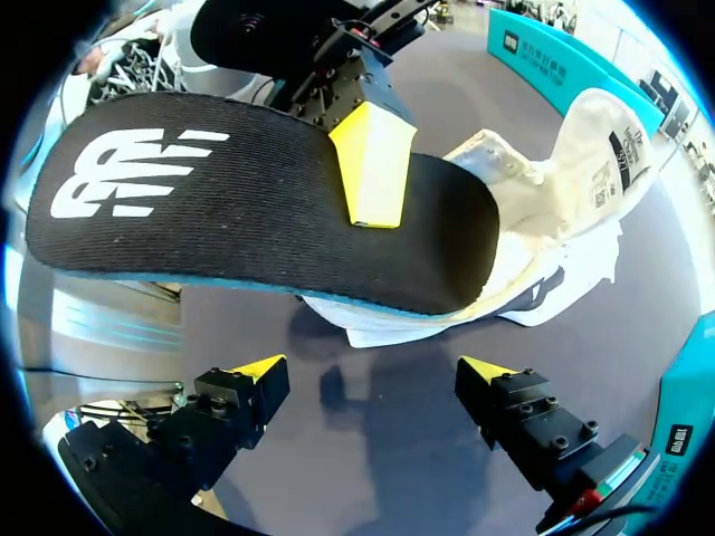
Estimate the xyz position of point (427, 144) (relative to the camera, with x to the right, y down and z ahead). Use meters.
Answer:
(0.065, -0.156, 0.246)

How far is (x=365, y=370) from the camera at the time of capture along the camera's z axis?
7.33 inches

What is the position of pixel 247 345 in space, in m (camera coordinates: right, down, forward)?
(-0.128, 0.073, 0.209)

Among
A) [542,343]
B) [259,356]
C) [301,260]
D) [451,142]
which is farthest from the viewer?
[451,142]

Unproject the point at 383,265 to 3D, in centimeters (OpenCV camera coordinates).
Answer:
(0.3, -0.3, 7.5)

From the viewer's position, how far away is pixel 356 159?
66 mm

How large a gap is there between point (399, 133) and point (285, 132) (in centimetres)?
3.7

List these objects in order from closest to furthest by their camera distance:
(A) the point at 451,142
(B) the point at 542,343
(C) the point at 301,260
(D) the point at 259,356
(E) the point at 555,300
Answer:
(C) the point at 301,260
(E) the point at 555,300
(B) the point at 542,343
(D) the point at 259,356
(A) the point at 451,142

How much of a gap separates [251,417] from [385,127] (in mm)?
109

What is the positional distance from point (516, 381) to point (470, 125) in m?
0.310

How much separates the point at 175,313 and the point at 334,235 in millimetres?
688

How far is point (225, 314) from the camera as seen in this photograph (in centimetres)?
22.3

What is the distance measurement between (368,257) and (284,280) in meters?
0.028

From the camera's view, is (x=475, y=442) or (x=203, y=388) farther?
(x=475, y=442)

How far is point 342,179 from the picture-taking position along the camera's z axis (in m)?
0.071

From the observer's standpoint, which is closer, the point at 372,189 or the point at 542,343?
the point at 372,189

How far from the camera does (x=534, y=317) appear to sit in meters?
0.160

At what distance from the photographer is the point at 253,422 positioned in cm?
6.5

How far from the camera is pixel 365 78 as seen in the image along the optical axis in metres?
0.062

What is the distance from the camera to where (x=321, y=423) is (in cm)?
17.7

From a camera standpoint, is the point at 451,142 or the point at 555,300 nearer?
the point at 555,300

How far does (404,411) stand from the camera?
171 mm

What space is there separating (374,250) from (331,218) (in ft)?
0.057
